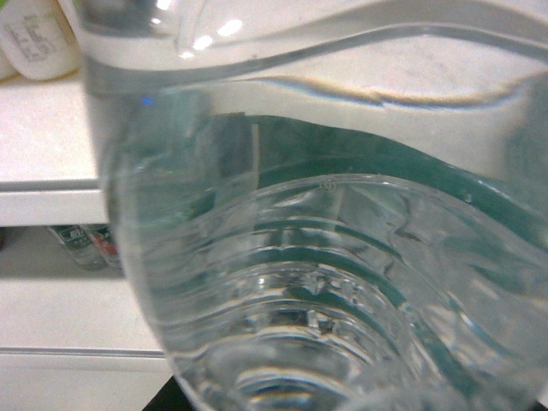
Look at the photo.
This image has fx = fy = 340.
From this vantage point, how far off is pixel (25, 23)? approx. 11.3 in
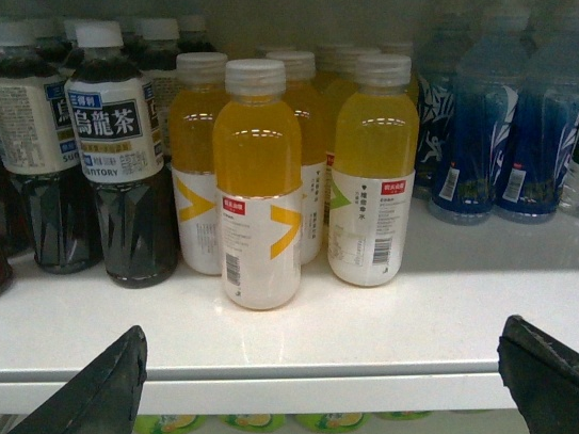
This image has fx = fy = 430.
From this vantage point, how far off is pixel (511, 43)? approx. 16.9 in
